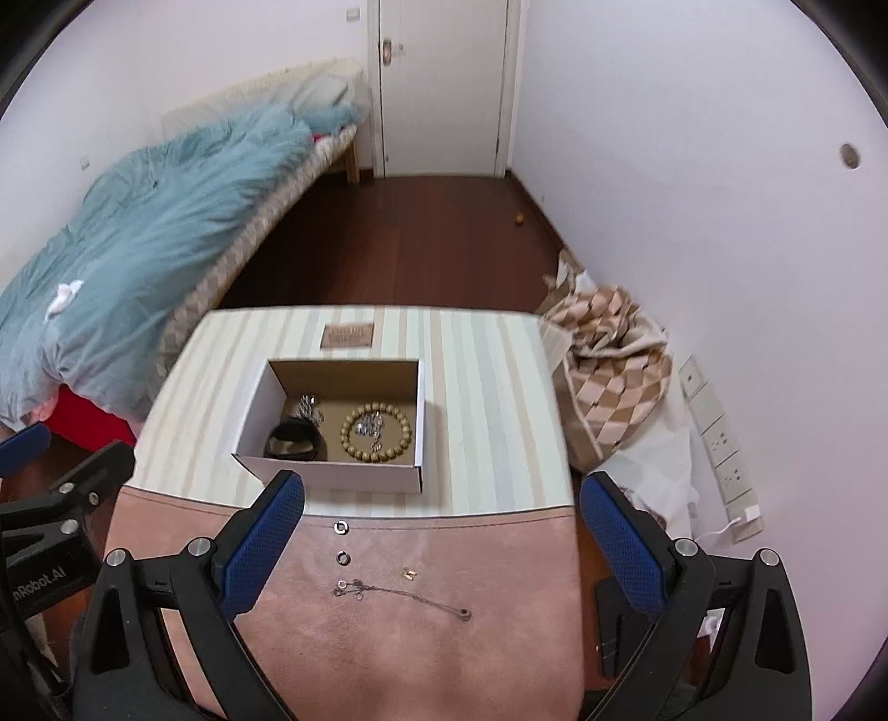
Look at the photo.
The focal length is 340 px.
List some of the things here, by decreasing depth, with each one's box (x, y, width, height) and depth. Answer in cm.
- brown checkered bag: [545, 287, 127, 186], 73.9 cm
- silver jewelry: [296, 394, 28, 33], 38.0 cm
- white cardboard box: [233, 359, 192, 135], 37.7 cm
- silver jewelry: [353, 410, 32, 43], 37.5 cm
- wooden bead bracelet: [340, 402, 72, 61], 34.6 cm
- silver jewelry: [332, 579, 140, 43], 26.6 cm

